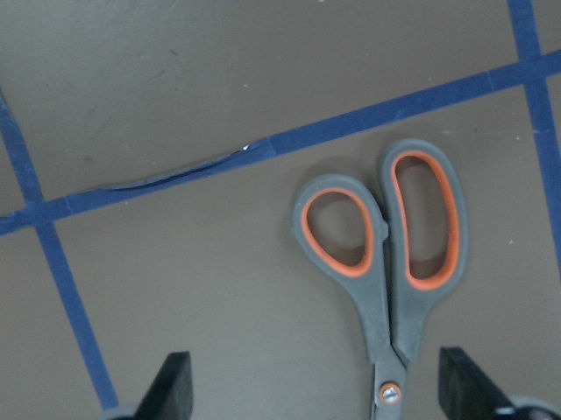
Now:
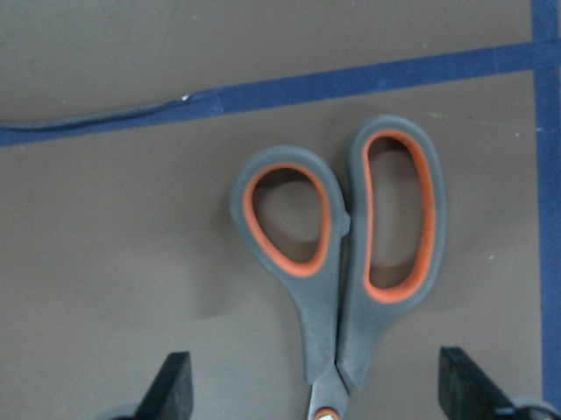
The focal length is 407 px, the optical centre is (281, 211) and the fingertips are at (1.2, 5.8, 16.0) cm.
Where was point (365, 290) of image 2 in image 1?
[408, 281]
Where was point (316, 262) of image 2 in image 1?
[365, 263]
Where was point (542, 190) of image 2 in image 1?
[546, 181]
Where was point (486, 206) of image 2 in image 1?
[499, 200]
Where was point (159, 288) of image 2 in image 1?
[242, 299]
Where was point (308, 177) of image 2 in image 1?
[349, 196]
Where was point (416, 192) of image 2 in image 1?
[439, 197]
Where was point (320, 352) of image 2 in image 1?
[378, 336]
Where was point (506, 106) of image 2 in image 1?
[504, 116]
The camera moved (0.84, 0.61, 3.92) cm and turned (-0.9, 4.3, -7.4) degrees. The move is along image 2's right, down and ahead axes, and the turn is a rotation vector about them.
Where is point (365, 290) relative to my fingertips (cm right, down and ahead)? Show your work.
Match in image 1: (408, 281)
Lens distortion: small
Corrected for the turn = (408, 281) rotated by (0.9, -4.3, 7.4) degrees = (366, 287)
Shift in y = 287 - 290 = -3 px, too small to triangulate
Estimated depth ≈ 15.7 cm
Right of the camera = (x - centre x) * depth / focal length = (365 - 281) * 15.7 / 407 = 3.2 cm
Down from the camera = (y - centre y) * depth / focal length = (290 - 211) * 15.7 / 407 = 3.0 cm
From the fingertips = (right, down, depth) - fingertips = (3.2, 3.0, 15.7) - (1.2, 5.8, 16.0) = (2.0, -2.8, -0.3) cm
Between the fingers? no
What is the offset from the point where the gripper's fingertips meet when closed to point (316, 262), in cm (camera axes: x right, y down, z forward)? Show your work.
Match in image 1: (365, 263)
Lens distortion: small
Corrected for the turn = (365, 263) rotated by (0.9, -4.3, 7.4) degrees = (327, 264)
Shift in x = 327 - 316 = 11 px
Pixels from centre = 327 - 281 = 46 px
Depth = (focal length * move right - pixels from centre * move ahead) / shift = (407 * 0.84 - 46 * 3.92) / 11 = (341.88 - 180.32) / 11 = 161.56 / 11 = 14.7 cm
Right of the camera = (x - centre x) * depth / focal length = (316 - 281) * 14.7 / 407 = 1.3 cm
Down from the camera = (y - centre y) * depth / focal length = (262 - 211) * 14.7 / 407 = 1.8 cm
From the fingertips = (right, down, depth) - fingertips = (1.3, 1.8, 14.7) - (1.2, 5.8, 16.0) = (0.1, -4.0, -1.3) cm
Between the fingers? no
